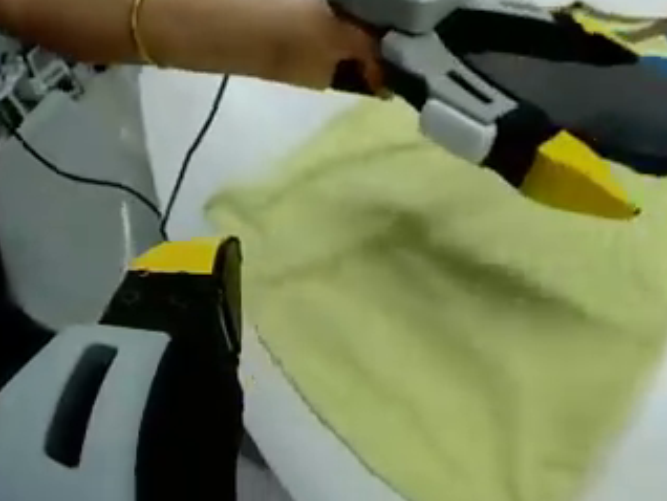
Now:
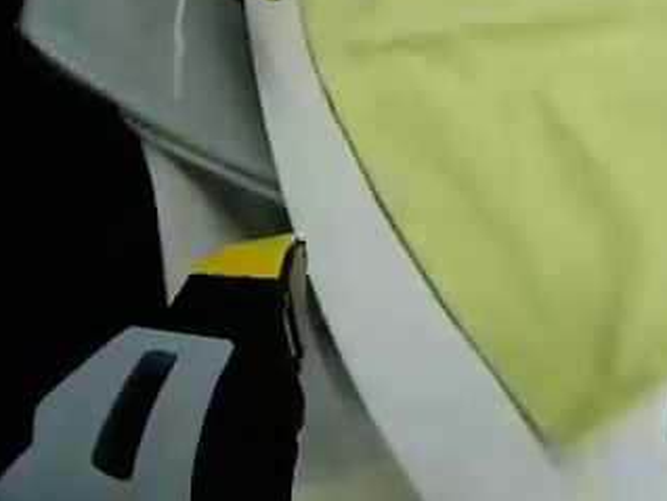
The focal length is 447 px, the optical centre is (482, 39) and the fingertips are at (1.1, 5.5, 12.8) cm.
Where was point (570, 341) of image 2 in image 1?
[485, 489]
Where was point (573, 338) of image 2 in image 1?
[485, 484]
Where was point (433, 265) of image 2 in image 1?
[362, 449]
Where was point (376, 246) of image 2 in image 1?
[313, 441]
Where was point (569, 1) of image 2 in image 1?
[431, 202]
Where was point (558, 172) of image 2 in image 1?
[443, 356]
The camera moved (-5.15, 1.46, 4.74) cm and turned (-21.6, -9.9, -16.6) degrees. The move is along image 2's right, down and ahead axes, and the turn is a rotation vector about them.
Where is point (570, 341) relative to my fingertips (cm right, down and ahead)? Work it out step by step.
Same point in image 1: (485, 489)
Lens distortion: too large to triangulate
Depth ≈ 13.4 cm
Right of the camera ≈ 3.2 cm
Down from the camera ≈ 11.0 cm
Offset = (right, down, depth) − fingertips = (3.2, 11.0, 13.4) − (1.1, 5.5, 12.8) = (2.1, 5.5, 0.6) cm
Would closing now pinch that exact spot? no
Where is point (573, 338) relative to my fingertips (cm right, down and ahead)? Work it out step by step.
Same point in image 1: (485, 484)
Lens distortion: too large to triangulate
Depth ≈ 13.5 cm
Right of the camera ≈ 3.4 cm
Down from the camera ≈ 11.0 cm
Offset = (right, down, depth) − fingertips = (3.4, 11.0, 13.5) − (1.1, 5.5, 12.8) = (2.3, 5.5, 0.7) cm
Would closing now pinch that exact spot? no
